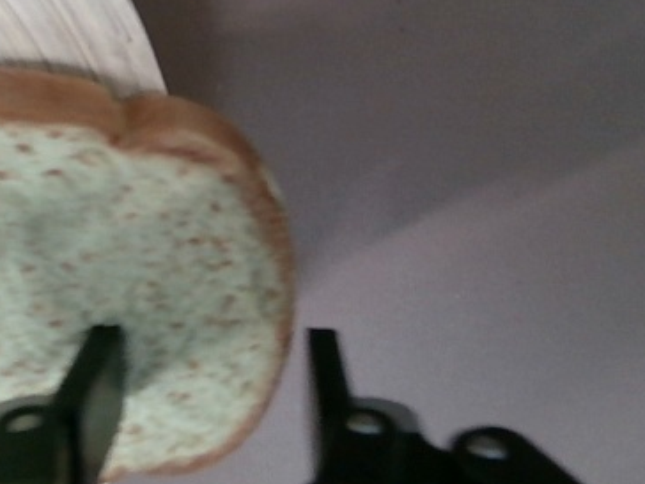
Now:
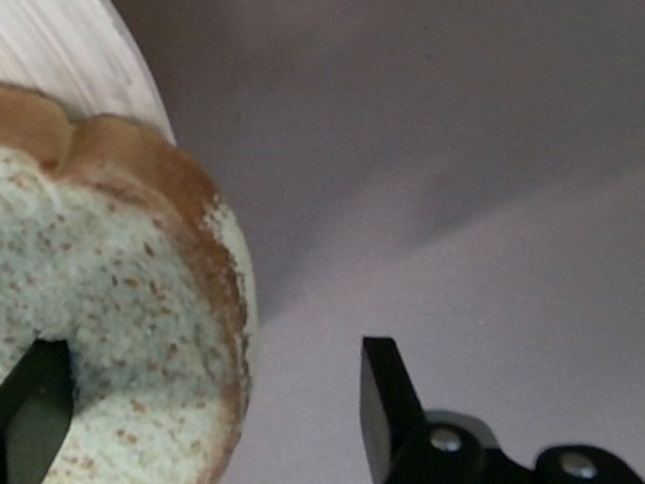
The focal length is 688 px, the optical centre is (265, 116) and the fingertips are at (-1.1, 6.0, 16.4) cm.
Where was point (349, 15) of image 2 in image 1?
[337, 0]
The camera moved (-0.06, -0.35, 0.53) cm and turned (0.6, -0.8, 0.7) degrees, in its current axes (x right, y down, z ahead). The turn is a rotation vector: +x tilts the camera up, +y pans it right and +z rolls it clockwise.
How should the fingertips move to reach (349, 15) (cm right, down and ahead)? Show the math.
In image 1: (337, 0)
Lens distortion: small
With the camera's turn undone = (337, 0) rotated by (-0.6, 0.8, -0.7) degrees = (345, 6)
Shift in y = 6 - 15 = -9 px, too small to triangulate
Depth ≈ 16.3 cm
Right of the camera = (x - centre x) * depth / focal length = (349 - 265) * 16.3 / 688 = 2.0 cm
Down from the camera = (y - centre y) * depth / focal length = (15 - 116) * 16.3 / 688 = -2.4 cm
From the fingertips = (right, down, depth) - fingertips = (2.0, -2.4, 16.3) - (-1.1, 6.0, 16.4) = (3.1, -8.4, -0.1) cm
Would closing now pinch that exact spot? no
